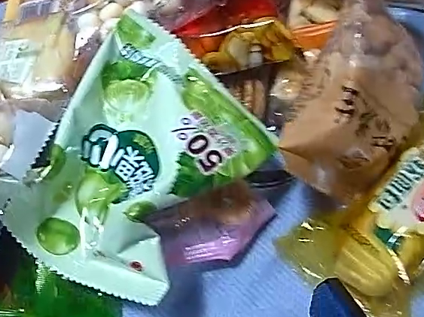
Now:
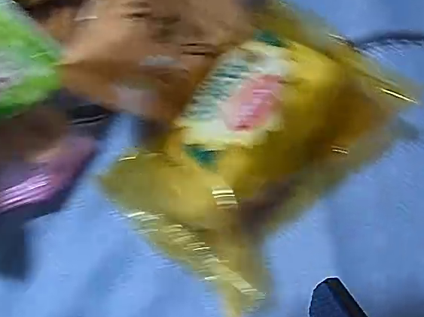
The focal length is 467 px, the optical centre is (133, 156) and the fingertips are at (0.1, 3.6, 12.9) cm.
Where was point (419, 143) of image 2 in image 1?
out of view
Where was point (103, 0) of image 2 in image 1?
[299, 84]
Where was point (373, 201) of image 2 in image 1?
out of view
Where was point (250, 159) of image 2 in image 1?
[420, 244]
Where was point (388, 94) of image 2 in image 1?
out of view
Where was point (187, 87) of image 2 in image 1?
[367, 174]
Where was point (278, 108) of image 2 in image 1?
out of view
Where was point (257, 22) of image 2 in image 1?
[423, 120]
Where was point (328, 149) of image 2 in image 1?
out of view
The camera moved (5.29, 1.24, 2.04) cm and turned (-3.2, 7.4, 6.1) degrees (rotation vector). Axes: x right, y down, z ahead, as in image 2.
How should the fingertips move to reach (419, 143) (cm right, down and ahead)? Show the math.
Match in image 1: out of view, so can't triangulate
Depth ≈ 16.5 cm
Right of the camera ≈ 11.7 cm
Down from the camera ≈ -0.5 cm
From the fingertips = (right, down, depth) - fingertips = (11.7, -0.5, 16.5) - (0.1, 3.6, 12.9) = (11.6, -4.1, 3.6) cm
Would the fingertips close on that exact spot? no
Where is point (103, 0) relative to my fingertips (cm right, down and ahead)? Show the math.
Match in image 1: (299, 84)
Lens distortion: too large to triangulate
Depth ≈ 15.4 cm
Right of the camera ≈ -1.0 cm
Down from the camera ≈ -5.4 cm
From the fingertips = (right, down, depth) - fingertips = (-1.0, -5.4, 15.4) - (0.1, 3.6, 12.9) = (-1.1, -9.0, 2.5) cm
Would the fingertips close on that exact spot? no
